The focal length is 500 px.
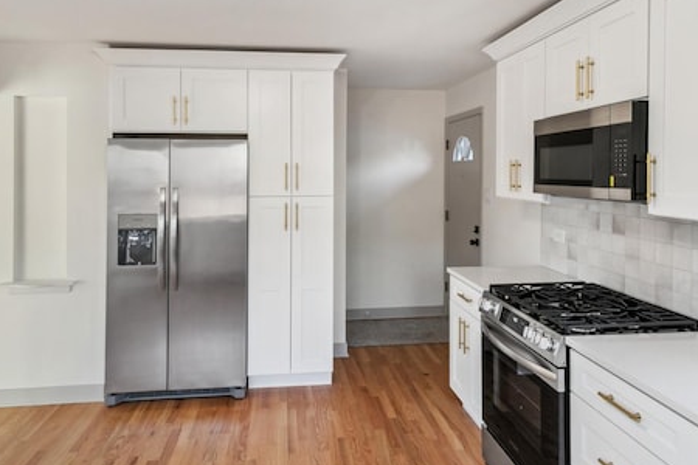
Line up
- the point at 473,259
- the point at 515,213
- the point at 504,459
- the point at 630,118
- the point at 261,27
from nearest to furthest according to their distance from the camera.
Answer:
the point at 630,118 → the point at 504,459 → the point at 261,27 → the point at 515,213 → the point at 473,259

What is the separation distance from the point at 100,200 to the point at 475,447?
2905 mm

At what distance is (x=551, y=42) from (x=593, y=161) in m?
0.80

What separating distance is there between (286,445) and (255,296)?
3.54ft

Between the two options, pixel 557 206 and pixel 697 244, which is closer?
pixel 697 244

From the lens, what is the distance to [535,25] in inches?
107

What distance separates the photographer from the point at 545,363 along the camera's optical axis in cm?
205

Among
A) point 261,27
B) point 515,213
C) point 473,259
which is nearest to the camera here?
point 261,27

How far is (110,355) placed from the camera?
11.1 feet

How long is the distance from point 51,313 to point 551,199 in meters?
3.36

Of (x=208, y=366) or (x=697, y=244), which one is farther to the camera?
(x=208, y=366)

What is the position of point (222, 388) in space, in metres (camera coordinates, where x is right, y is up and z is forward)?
(-0.89, -1.09, 3.53)

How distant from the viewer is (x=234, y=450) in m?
2.86

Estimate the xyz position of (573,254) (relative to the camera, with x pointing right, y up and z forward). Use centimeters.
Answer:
(136, -13, 309)

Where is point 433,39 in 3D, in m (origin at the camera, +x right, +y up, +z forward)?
(0.56, 1.28, 3.31)

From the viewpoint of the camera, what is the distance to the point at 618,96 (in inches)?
83.6

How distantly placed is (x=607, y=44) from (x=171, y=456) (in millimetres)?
3002

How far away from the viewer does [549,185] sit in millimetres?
2632

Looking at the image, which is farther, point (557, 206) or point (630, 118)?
point (557, 206)

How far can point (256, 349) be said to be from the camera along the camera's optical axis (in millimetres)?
3636

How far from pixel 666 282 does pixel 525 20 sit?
5.39 ft

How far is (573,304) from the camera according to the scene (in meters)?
2.38

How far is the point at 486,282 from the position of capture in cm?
295
